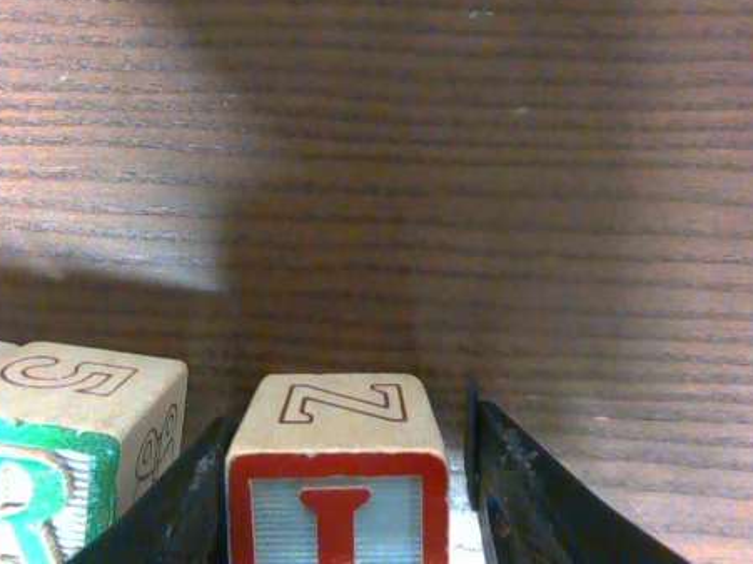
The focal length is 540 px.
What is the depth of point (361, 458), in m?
0.07
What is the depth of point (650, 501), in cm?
10.3
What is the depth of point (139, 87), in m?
0.09
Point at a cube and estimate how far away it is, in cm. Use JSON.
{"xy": [336, 458], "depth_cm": 7.3}
